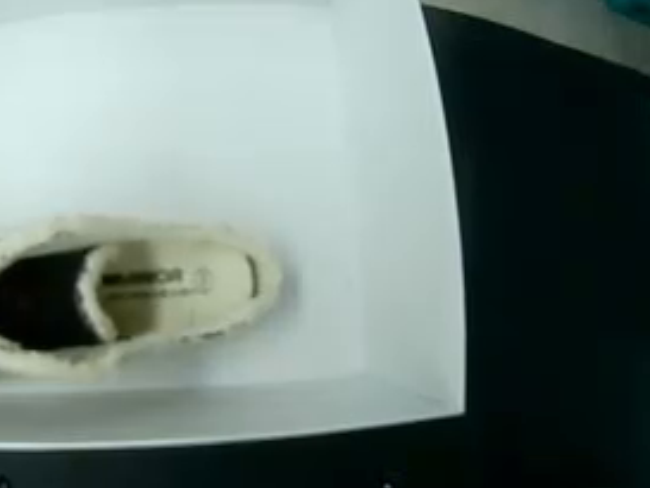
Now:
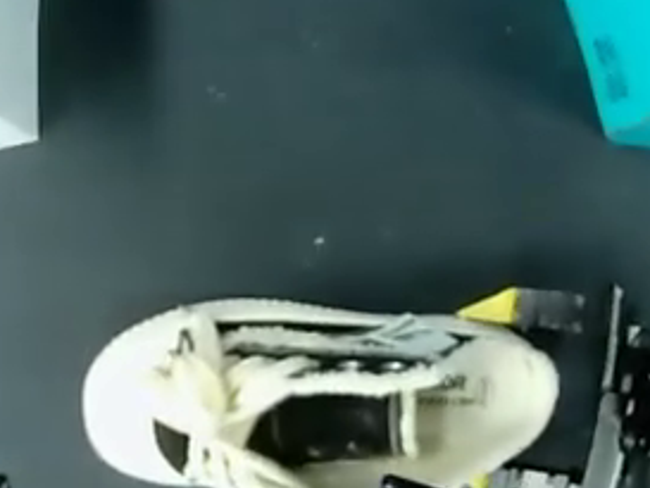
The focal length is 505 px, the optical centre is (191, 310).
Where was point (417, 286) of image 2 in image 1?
[573, 474]
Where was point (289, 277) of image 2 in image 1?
[514, 478]
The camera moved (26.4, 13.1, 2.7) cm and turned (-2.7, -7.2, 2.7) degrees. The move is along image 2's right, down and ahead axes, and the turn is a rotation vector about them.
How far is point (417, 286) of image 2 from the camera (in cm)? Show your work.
In image 1: (573, 474)
Lens distortion: too large to triangulate
Estimated depth ≈ 27.8 cm
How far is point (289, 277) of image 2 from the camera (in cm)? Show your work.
In image 1: (514, 478)
Lens distortion: too large to triangulate
Estimated depth ≈ 28.7 cm
